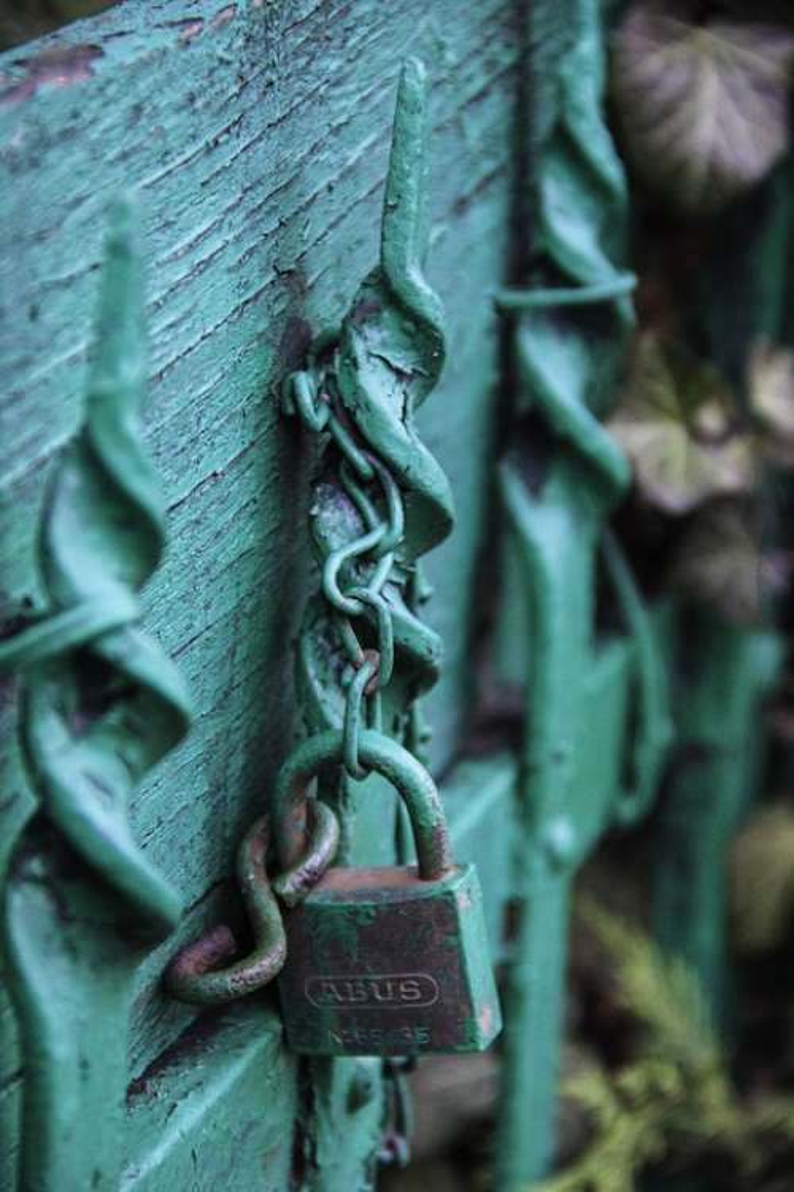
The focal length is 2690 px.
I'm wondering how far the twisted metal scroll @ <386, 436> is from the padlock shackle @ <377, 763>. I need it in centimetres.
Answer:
5.8 centimetres
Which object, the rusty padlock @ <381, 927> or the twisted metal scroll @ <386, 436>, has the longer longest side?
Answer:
the twisted metal scroll
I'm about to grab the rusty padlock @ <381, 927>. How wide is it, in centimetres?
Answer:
3.5 centimetres
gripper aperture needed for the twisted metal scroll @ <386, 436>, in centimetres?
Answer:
2.6 centimetres
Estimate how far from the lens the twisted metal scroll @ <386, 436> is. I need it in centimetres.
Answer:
47.5 centimetres
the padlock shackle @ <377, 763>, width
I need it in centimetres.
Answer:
3.0 centimetres
